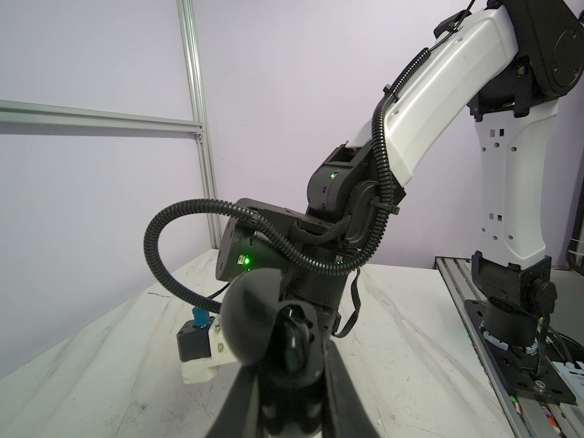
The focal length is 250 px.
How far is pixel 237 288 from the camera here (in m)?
0.086

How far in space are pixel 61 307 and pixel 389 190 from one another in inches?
24.96

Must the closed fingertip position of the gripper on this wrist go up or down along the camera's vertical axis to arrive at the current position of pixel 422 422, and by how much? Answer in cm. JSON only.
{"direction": "down", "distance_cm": 18.0}

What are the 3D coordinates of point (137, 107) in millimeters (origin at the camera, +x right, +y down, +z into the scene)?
(-386, -261, 617)

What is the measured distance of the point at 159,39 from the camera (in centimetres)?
67.1

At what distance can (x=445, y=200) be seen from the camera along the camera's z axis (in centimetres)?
66.4

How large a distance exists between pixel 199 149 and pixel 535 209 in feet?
2.766

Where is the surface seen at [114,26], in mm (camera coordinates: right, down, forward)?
(-401, -407, 555)

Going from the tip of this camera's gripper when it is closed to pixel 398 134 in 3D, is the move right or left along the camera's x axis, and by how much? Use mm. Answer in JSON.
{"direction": "right", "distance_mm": 94}

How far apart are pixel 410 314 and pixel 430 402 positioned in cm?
18.2

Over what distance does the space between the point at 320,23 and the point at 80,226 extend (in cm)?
72.8

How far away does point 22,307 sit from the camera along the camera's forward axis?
0.437 meters

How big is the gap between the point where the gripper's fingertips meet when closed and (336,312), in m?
0.154

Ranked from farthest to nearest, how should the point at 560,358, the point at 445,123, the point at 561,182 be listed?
the point at 561,182 > the point at 560,358 > the point at 445,123

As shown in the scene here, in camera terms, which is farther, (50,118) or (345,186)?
(50,118)

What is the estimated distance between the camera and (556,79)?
23.3 centimetres

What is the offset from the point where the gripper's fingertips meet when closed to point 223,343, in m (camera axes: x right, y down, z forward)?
(-0.067, 0.062, 0.143)

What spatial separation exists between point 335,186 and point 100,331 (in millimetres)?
546

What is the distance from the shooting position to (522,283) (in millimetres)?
327

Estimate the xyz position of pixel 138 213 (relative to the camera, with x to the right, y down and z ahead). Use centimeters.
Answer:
(-39.3, -1.3, 63.6)

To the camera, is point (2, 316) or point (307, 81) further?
point (307, 81)

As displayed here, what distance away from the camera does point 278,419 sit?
6.1cm

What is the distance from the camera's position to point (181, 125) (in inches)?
28.97

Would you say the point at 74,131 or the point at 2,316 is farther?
the point at 74,131

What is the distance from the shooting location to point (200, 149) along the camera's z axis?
2.745ft

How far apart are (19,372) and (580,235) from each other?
114.7 cm

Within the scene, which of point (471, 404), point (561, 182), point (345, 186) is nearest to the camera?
point (345, 186)
